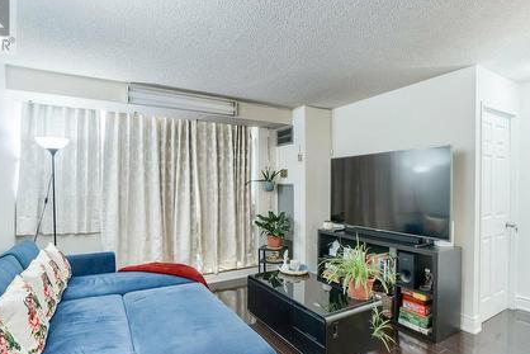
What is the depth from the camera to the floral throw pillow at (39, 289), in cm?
181.8
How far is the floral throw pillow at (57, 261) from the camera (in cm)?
241.0
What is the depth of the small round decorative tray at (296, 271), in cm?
277.3
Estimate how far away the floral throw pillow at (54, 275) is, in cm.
213.2
